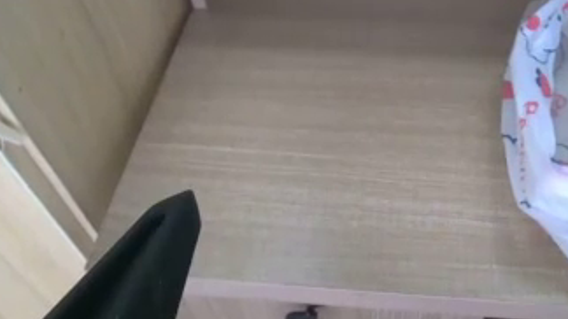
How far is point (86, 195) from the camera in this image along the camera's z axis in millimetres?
504

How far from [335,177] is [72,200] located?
21.2cm

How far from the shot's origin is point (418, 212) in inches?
17.86

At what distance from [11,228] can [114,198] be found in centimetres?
9.0

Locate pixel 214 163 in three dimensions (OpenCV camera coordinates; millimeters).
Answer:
(-57, 5, 508)

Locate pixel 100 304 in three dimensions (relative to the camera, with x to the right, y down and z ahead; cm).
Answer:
(-3.0, 2.4, 9.8)

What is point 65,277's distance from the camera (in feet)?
1.846

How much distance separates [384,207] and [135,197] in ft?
0.671

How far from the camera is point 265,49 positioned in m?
0.600

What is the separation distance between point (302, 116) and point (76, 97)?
0.185 meters

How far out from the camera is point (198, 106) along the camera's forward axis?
557 millimetres

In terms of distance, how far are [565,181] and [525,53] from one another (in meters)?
0.168

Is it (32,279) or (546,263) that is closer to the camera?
(546,263)

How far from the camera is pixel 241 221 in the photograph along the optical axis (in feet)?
1.530

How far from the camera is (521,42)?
1.633 feet

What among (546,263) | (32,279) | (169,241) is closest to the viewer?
(169,241)

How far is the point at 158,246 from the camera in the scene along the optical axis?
11.2 centimetres

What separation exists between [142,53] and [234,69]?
84 mm

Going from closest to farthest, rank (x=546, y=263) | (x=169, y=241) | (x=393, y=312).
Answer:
(x=169, y=241), (x=546, y=263), (x=393, y=312)

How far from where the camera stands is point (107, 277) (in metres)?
0.103

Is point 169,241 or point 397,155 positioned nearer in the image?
point 169,241

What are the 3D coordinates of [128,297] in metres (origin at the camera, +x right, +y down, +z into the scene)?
(-0.025, 0.023, 0.097)

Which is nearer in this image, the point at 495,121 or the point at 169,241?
the point at 169,241
